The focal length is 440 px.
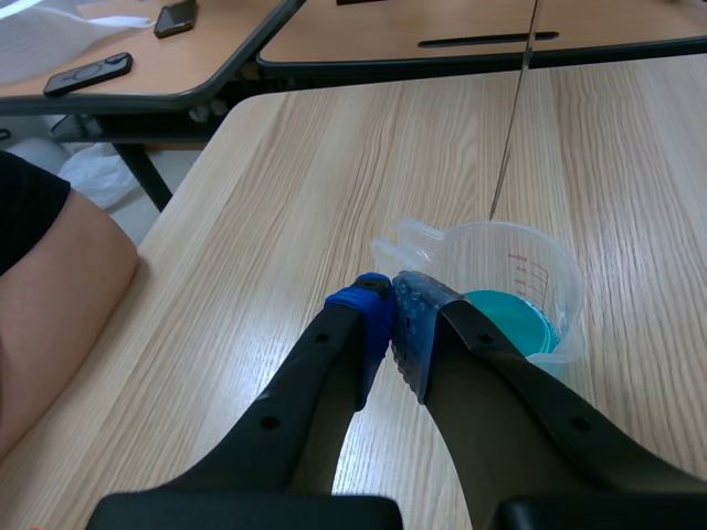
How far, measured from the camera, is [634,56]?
503 mm

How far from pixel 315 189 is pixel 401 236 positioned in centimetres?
20.0

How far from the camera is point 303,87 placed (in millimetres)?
690

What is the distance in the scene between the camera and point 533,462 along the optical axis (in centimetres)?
6.8

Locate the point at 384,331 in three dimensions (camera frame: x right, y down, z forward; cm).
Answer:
(0.7, 1.6, 11.7)

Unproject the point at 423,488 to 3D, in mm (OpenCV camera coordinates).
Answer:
(38, 124, 249)

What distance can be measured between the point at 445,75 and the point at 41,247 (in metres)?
0.508

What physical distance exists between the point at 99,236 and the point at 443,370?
0.378m

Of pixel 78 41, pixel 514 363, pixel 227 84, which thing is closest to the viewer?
pixel 514 363

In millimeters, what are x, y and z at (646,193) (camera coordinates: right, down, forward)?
(238, -66, 353)

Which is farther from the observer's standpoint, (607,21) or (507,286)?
(607,21)

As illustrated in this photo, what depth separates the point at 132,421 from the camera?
31.6 cm

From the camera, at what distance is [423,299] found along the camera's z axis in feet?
0.348

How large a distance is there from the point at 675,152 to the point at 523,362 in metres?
0.405

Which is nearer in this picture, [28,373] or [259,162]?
[28,373]

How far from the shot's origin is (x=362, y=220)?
0.404 meters

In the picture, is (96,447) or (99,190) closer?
(96,447)

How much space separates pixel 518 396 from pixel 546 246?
0.593 feet

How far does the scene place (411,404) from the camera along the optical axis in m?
0.282

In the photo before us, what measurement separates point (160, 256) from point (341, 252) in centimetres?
18.7

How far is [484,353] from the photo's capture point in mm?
83

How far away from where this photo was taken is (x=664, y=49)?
49.1cm

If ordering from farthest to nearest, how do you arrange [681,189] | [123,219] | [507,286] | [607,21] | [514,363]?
[123,219], [607,21], [681,189], [507,286], [514,363]
